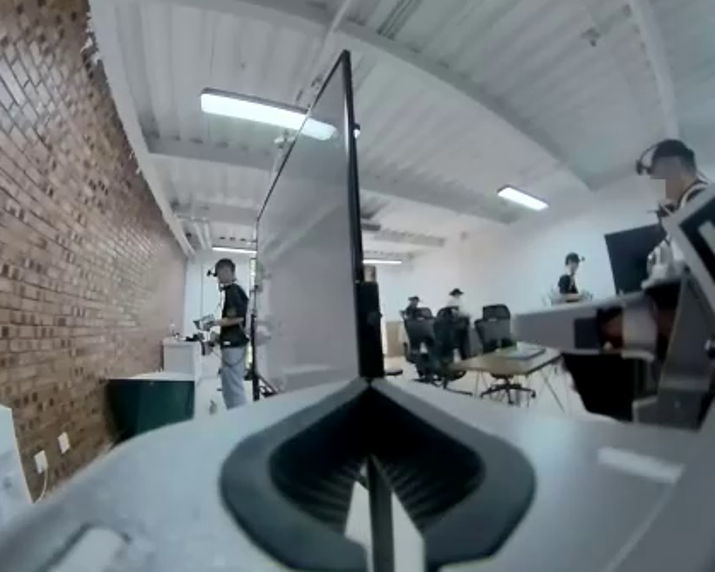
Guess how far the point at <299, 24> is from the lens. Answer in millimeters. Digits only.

880

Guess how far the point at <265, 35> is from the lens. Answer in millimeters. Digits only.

1032

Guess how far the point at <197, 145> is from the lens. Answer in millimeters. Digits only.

1906

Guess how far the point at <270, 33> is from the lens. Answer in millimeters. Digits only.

1026

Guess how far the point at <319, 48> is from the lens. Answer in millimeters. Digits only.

1050

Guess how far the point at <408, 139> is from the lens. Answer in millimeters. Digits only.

2118

